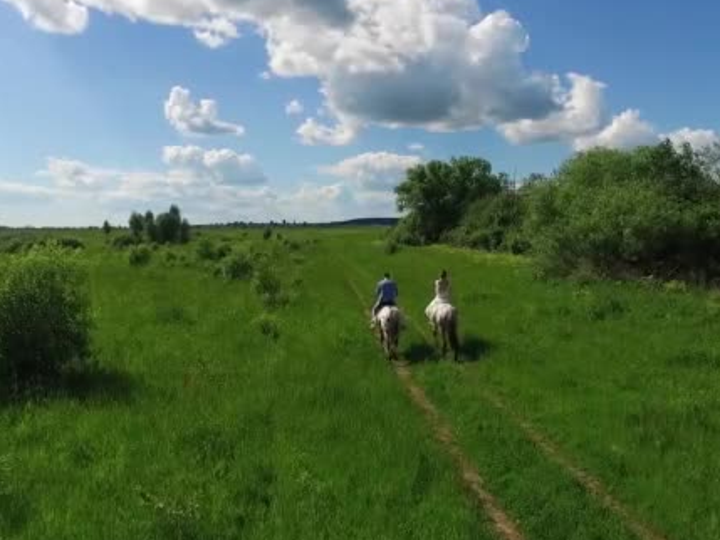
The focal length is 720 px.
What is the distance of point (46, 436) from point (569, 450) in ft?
29.1

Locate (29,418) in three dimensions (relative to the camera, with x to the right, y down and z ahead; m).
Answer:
(-6.12, 2.75, 13.41)

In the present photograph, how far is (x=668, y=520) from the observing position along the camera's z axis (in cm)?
914

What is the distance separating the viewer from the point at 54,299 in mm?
16529

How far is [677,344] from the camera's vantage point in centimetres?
2000

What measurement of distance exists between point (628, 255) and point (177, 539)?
33027 mm

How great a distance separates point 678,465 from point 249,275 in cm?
3602

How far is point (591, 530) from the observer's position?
879cm

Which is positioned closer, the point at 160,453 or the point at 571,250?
the point at 160,453

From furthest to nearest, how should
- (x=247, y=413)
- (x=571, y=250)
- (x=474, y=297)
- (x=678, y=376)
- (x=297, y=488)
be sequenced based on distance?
(x=571, y=250) > (x=474, y=297) > (x=678, y=376) > (x=247, y=413) > (x=297, y=488)

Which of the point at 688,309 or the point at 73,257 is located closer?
the point at 73,257

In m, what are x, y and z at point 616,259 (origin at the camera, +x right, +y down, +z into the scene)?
(13.59, -0.57, 37.89)

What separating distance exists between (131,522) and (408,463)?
4198 mm

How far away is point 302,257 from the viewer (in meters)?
72.6

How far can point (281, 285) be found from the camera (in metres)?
36.6

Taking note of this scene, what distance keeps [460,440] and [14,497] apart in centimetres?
700

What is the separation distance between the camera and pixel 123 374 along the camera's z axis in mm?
17144

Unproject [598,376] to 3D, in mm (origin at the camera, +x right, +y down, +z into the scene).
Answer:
(5625, 2516, 16894)

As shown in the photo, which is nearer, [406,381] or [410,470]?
[410,470]

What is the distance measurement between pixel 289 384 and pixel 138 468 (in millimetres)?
5552

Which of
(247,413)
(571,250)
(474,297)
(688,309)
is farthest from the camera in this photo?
(571,250)

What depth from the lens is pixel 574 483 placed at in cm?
1038

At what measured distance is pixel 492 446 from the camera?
39.4 ft
